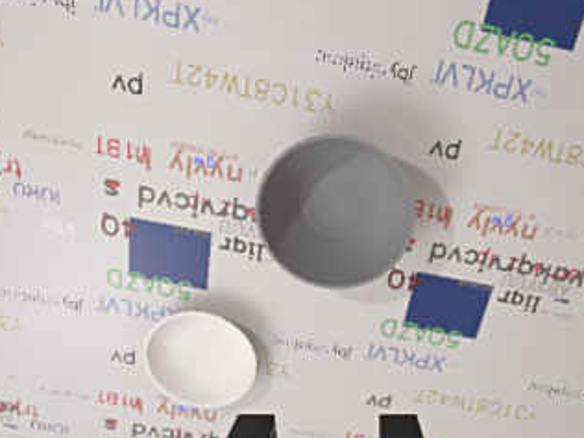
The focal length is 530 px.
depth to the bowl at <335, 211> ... 43.3 cm.
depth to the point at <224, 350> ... 48.6 cm.
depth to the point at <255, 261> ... 46.0 cm.
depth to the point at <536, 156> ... 40.1 cm.
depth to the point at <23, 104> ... 44.6 cm.
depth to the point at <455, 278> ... 44.0 cm.
